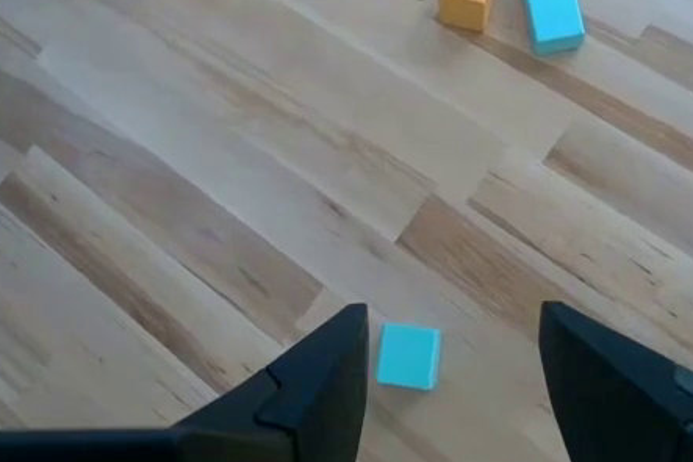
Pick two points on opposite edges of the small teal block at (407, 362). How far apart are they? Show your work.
Physical span: about 3.1 cm
Opposite edges: (405, 387), (412, 326)
Span in the image = sqrt((412 - 405)^2 + (387 - 326)^2) = 61 px
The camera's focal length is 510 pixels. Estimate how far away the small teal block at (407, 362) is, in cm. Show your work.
Distance from the camera = focal length * physical span / span in the image = 510 * 3.1 / 61 = 25.9 cm
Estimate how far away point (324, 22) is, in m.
0.344
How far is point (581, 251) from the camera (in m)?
0.293
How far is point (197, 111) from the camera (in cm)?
34.0
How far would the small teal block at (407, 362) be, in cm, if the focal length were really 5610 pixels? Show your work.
Distance from the camera = focal length * physical span / span in the image = 5610 * 3.1 / 61 = 285.1 cm
